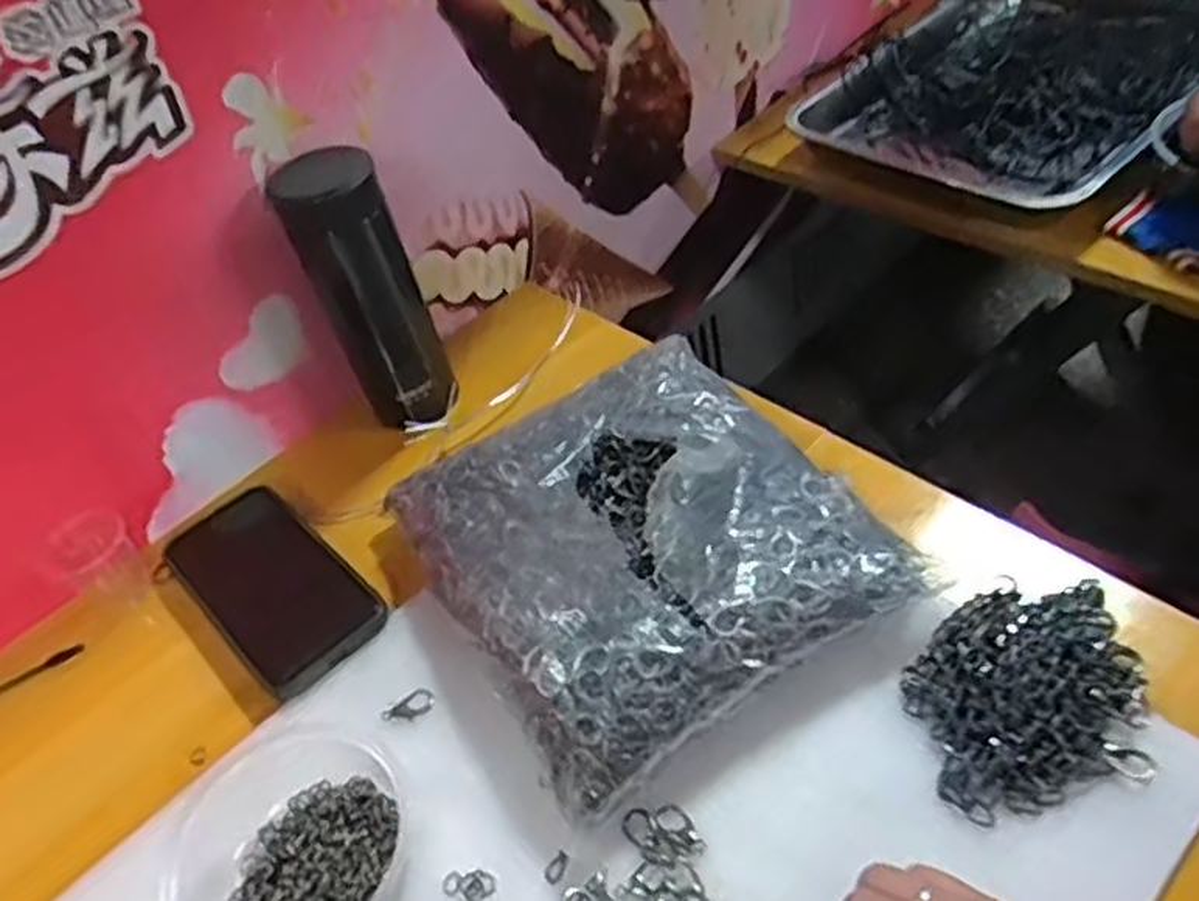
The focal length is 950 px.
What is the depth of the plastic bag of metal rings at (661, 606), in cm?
52.7
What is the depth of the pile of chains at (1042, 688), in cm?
46.1
